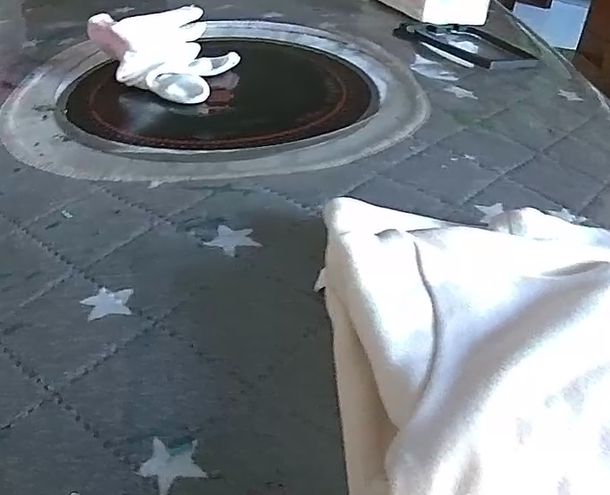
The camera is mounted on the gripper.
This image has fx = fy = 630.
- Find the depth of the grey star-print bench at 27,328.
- 0.250 metres
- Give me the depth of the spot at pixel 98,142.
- 0.385 metres
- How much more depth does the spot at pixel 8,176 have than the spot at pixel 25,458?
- 0.152 metres
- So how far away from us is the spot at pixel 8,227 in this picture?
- 0.308 metres
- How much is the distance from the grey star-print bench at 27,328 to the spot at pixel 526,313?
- 0.206 metres
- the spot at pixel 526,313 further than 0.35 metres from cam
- no
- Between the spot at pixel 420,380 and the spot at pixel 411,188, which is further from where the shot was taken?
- the spot at pixel 411,188
